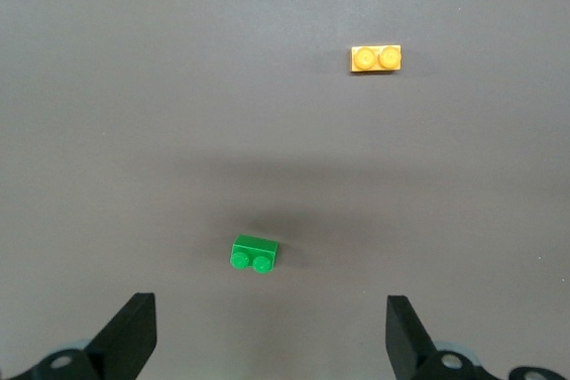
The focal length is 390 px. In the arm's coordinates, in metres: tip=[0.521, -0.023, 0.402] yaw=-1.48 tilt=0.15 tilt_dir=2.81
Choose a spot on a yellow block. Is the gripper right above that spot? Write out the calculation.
Yellow block: at (369, 57)
Going straight down, the gripper lands at: (308, 134)
Gap right in the image ≈ 0.080 m
Gap up in the image ≈ 0.105 m
Image right, in the arm's axes = (cos(yaw), sin(yaw)) = (cos(-1.48), sin(-1.48)) = (0.091, -0.996)
Image up, in the arm's axes = (-sin(yaw), cos(yaw)) = (0.996, 0.091)
Move = gap right · image right + gap up · image up = 0.080 · (0.091, -0.996) + 0.105 · (0.996, 0.091) = (0.112, -0.070) m
Goal = tip + move = (0.521, -0.023) + (0.112, -0.070) = (0.633, -0.093) m
Distance to move = √(0.112² + (-0.070)²) = 0.132 m
Lined up (within 0.02 m)? 0.132 ≥ 0.02, so no
